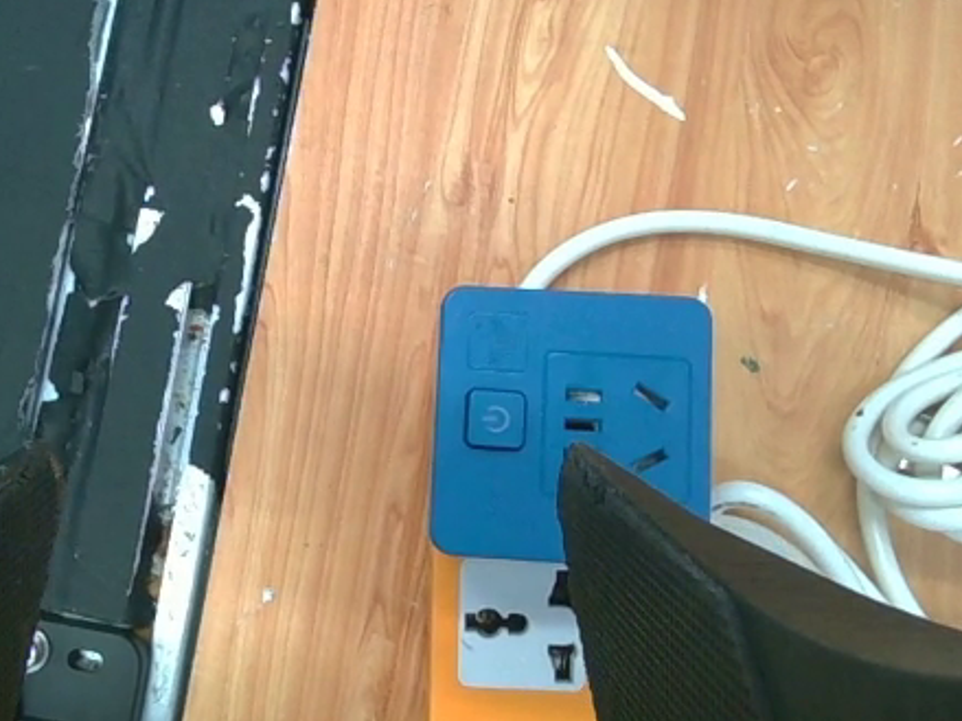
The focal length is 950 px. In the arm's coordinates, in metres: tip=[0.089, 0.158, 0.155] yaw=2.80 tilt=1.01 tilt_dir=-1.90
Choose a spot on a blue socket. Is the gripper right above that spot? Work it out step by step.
Blue socket: at (564, 419)
Where the gripper would land: (337, 471)
Offset right in the image ≈ 0.051 m
Offset up in the image ≈ 0.011 m
Image right, in the arm's axes = (cos(yaw), sin(yaw)) = (cos(2.80), sin(2.80)) = (-0.942, 0.335)
Image up, in the arm's axes = (-sin(yaw), cos(yaw)) = (-0.335, -0.942)
Move = offset right × image right + offset up × image up = 0.051 × (-0.942, 0.335) + 0.011 × (-0.335, -0.942) = (-0.052, 0.007) m
Goal = tip + move = (0.089, 0.158) + (-0.052, 0.007) = (0.037, 0.165) m
Length of the move = √((-0.052)² + 0.007²) = 0.052 m
Lined up (within 0.02 m)? 0.052 ≥ 0.02, so no
